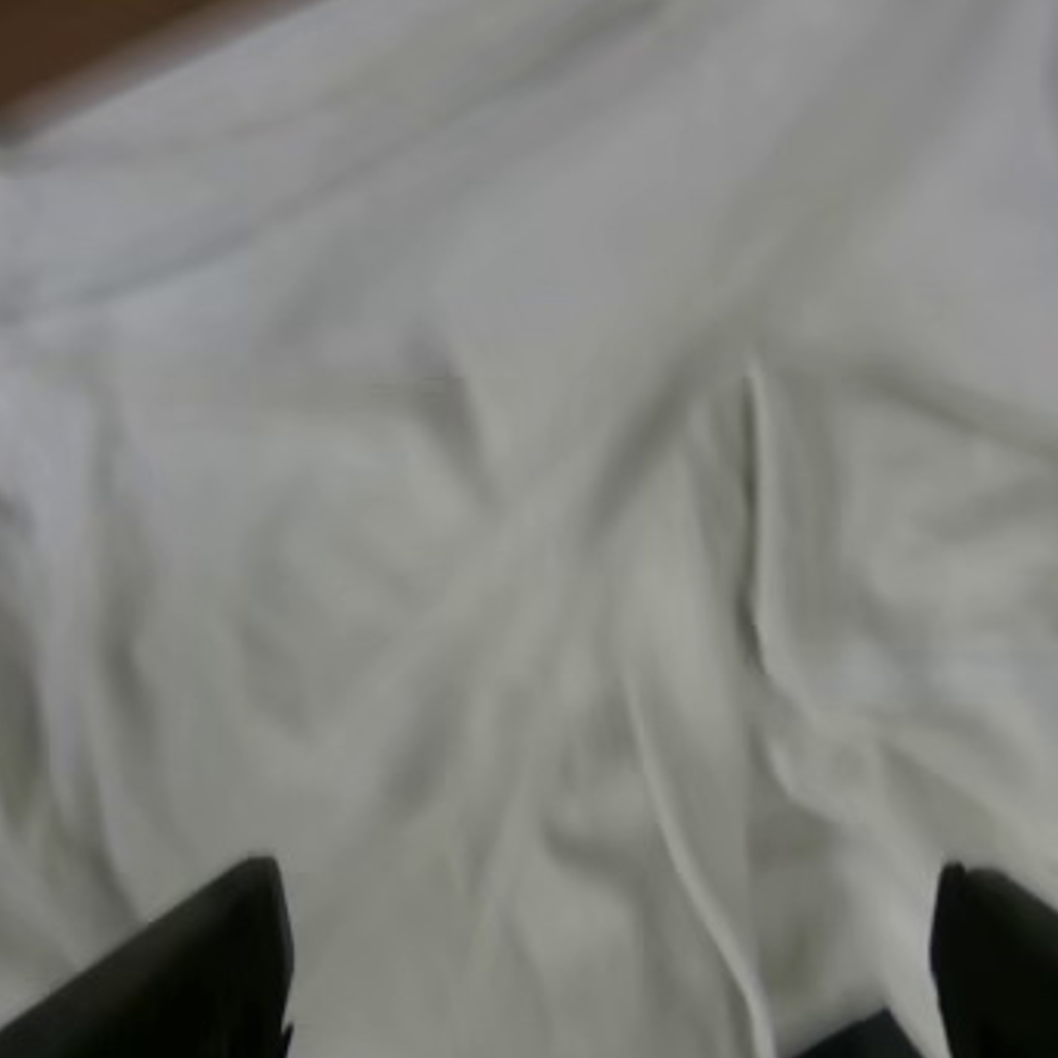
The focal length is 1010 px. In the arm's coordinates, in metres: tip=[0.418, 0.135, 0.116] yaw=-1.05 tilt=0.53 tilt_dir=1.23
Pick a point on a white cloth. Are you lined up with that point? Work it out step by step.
White cloth: at (632, 459)
Going straight down, the gripper lands at: (847, 683)
Error right in the image: about -0.049 m
Error up in the image: about 0.047 m
Image right, in the arm's axes = (cos(yaw), sin(yaw)) = (cos(-1.05), sin(-1.05)) = (0.498, -0.867)
Image up, in the arm's axes = (-sin(yaw), cos(yaw)) = (0.867, 0.498)
Move = error right * image right + error up * image up = -0.049 * (0.498, -0.867) + 0.047 * (0.867, 0.498) = (0.016, 0.066) m
New position = tip + move = (0.418, 0.135) + (0.016, 0.066) = (0.434, 0.201) m
Length of the move = sqrt(0.016^2 + 0.066^2) = 0.068 m
Lined up (within 0.02 m)? 0.068 >= 0.02, so no
